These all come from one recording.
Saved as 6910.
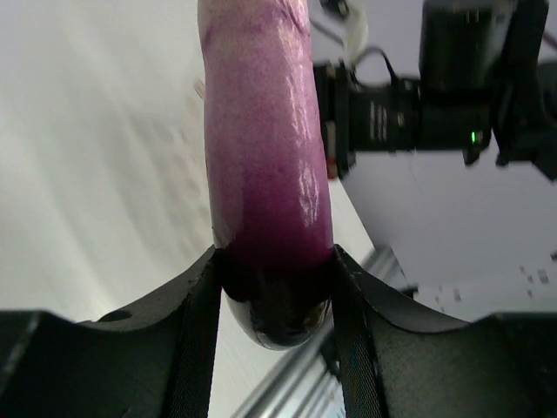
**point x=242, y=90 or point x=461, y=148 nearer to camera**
Point x=242, y=90

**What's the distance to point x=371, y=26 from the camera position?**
747mm

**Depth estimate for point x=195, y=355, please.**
91mm

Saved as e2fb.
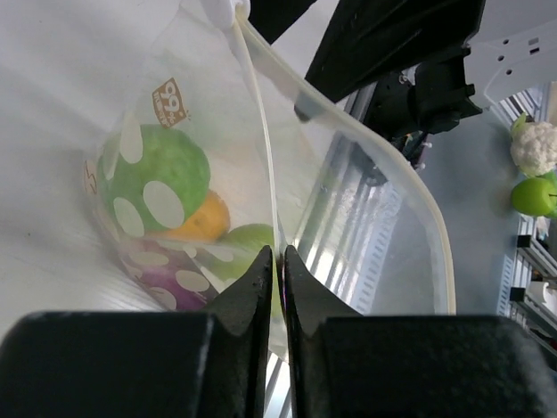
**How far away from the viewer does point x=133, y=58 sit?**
342mm

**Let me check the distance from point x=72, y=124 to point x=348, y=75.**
261mm

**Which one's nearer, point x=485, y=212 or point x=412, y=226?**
Point x=412, y=226

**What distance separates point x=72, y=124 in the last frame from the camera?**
306mm

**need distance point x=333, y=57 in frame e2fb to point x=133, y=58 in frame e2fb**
272mm

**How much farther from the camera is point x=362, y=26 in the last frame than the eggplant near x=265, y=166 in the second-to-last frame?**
29mm

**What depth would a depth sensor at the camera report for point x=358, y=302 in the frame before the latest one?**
89mm

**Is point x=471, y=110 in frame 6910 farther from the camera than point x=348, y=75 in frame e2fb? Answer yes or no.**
Yes

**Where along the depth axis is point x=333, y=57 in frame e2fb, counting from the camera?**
143mm

